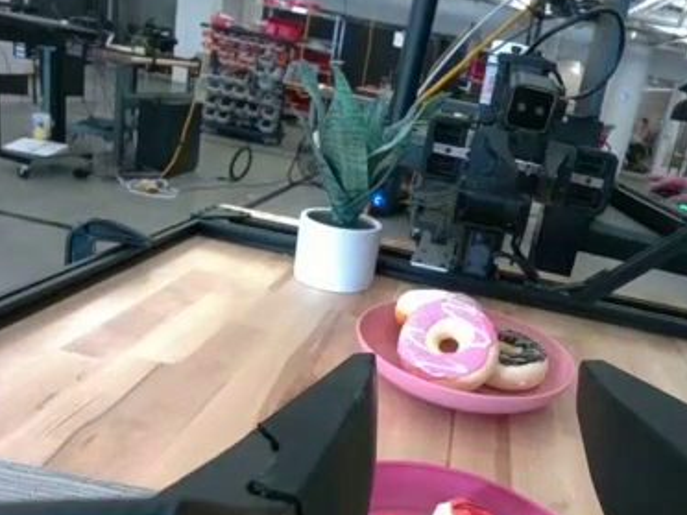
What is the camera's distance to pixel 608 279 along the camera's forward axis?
2.145ft

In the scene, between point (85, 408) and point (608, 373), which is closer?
point (608, 373)

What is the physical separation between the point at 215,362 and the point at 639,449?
391 mm

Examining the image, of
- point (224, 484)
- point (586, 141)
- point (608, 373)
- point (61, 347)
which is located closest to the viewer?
point (224, 484)

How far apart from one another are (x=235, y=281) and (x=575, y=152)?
1.144ft

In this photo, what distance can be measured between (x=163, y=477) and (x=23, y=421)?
0.091 metres

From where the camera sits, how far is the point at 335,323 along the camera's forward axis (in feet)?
1.740

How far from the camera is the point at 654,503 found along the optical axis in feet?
0.238

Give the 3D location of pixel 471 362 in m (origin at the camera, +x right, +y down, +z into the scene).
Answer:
(0.096, 0.079, 0.435)

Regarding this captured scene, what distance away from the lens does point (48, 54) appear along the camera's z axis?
11.818 feet

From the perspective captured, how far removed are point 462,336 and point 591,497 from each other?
148mm

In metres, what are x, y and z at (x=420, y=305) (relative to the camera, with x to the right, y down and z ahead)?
(0.064, 0.040, 0.489)

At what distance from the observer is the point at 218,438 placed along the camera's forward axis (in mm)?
361

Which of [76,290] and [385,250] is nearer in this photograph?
[76,290]

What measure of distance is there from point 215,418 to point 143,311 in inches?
6.07

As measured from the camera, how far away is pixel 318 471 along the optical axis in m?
0.065

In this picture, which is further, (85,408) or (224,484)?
(85,408)

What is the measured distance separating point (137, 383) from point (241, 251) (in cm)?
27.6

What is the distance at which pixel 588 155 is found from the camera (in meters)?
0.560

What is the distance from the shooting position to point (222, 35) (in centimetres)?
423.6

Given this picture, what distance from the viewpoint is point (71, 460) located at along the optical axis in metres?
0.330

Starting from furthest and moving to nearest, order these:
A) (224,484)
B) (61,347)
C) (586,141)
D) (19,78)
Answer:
(19,78) > (586,141) > (61,347) > (224,484)

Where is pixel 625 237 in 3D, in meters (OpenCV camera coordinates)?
(0.349, -0.026, 0.702)
